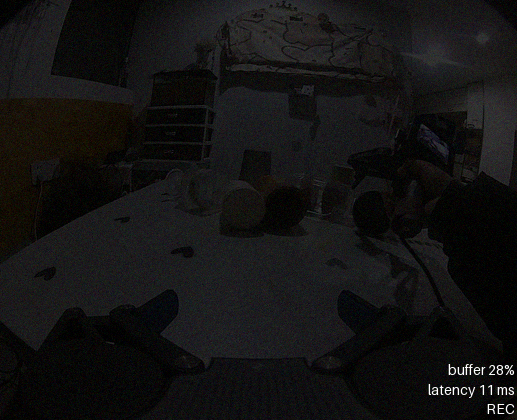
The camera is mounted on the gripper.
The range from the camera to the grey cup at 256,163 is 0.495m.
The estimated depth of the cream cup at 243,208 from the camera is 0.350m.
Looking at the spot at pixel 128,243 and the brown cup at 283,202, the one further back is the brown cup at 283,202.
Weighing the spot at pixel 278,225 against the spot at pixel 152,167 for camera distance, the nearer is the spot at pixel 278,225.
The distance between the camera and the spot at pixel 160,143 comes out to 1.064m.
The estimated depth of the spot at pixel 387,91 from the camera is 1.025m.
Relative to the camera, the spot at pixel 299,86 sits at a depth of 1.094m.
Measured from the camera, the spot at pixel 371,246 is 0.359m away.
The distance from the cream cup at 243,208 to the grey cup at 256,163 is 0.184m.
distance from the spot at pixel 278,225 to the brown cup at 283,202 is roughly 0.043m
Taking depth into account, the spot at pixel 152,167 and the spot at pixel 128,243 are 0.897m apart.
